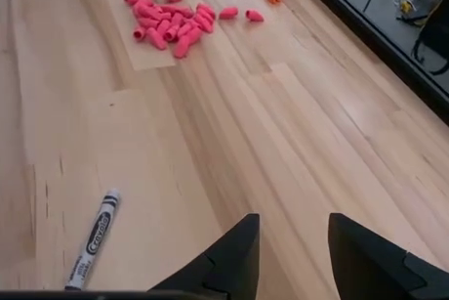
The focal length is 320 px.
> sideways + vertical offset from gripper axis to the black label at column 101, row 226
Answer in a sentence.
To center the black label at column 101, row 226 on the tool axis, the gripper moves 11.8 centimetres to the left and 4.9 centimetres down.
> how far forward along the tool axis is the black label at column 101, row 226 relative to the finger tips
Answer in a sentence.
The along-axis distance from the fingertips to the black label at column 101, row 226 works out to 8.0 centimetres.
